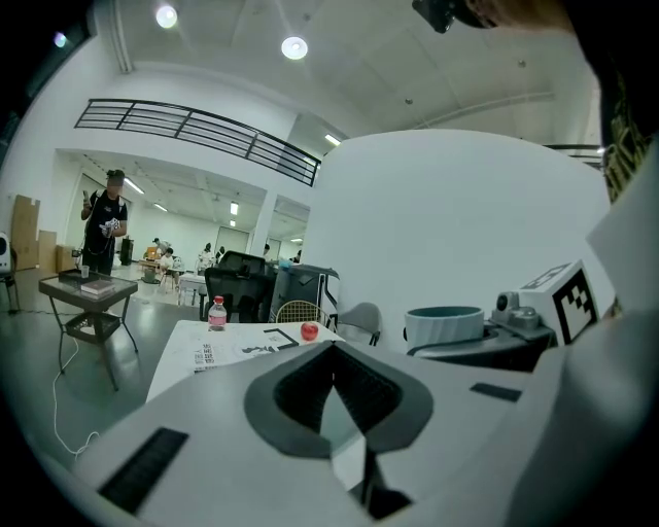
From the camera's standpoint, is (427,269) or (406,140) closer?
(427,269)

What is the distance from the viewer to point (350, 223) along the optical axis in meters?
2.082

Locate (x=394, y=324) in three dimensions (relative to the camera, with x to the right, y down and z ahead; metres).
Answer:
(0.596, 0.548, 1.321)

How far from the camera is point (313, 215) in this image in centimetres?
298.9

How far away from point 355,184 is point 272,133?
243.7 cm

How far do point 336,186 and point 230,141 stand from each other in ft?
7.625

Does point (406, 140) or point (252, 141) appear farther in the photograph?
point (252, 141)

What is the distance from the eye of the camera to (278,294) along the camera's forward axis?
155.8cm

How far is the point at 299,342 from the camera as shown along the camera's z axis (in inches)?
23.44

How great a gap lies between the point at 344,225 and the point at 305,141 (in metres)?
3.796

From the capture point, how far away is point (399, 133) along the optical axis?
1.628 meters

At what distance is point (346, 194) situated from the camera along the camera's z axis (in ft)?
7.484

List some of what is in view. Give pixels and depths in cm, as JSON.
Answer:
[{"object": "cup", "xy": [445, 325], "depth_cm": 9.9}]

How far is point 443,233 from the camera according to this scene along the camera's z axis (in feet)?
3.698

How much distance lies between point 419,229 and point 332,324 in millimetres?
1255

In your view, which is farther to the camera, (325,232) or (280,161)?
(280,161)

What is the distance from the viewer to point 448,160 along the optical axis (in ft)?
3.663

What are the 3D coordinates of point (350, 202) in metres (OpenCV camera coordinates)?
(0.300, -0.924, 2.168)
